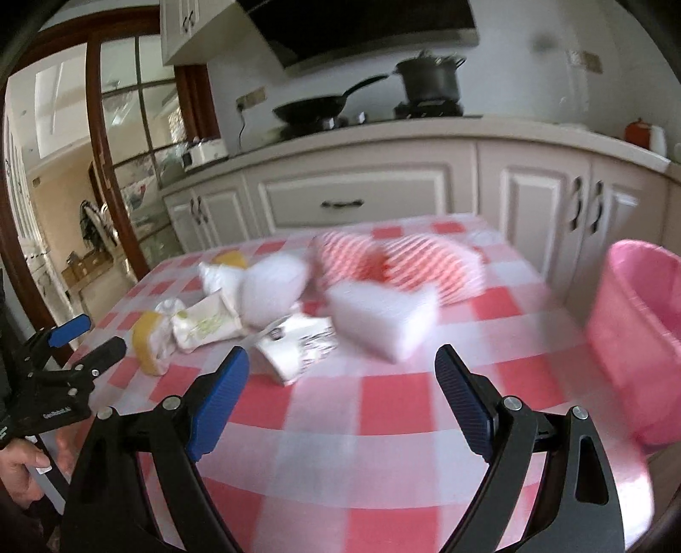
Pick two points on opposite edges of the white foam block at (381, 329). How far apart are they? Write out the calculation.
Actual size: about 6.0 cm
Opposite edges: (380, 353), (383, 285)
Apparent size = sqrt((383 - 380)^2 + (353 - 285)^2) = 68 px
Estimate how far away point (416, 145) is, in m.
0.54
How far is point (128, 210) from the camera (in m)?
1.14
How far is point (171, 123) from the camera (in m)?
1.26
